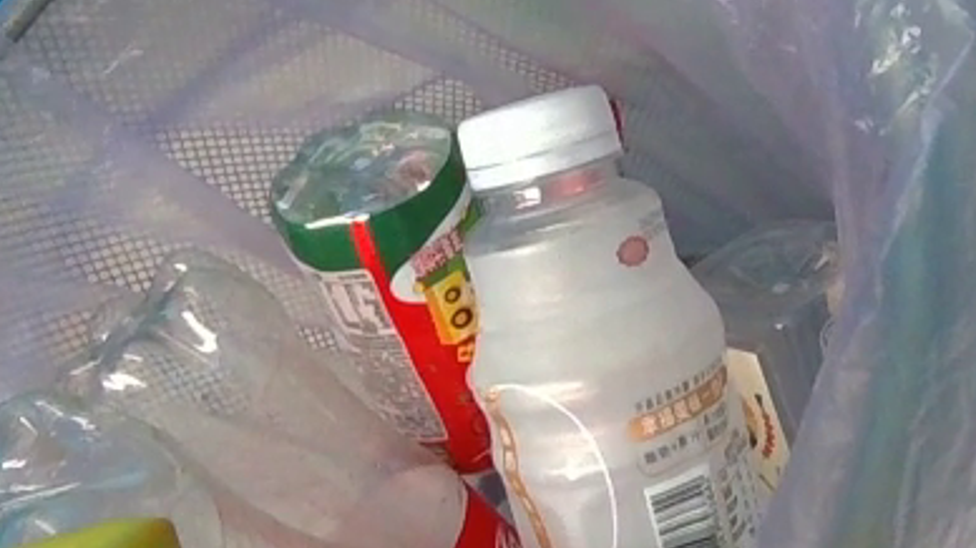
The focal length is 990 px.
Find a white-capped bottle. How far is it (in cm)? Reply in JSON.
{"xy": [594, 418], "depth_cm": 23.2}
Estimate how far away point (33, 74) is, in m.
0.262
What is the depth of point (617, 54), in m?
0.287
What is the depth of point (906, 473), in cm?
9.8
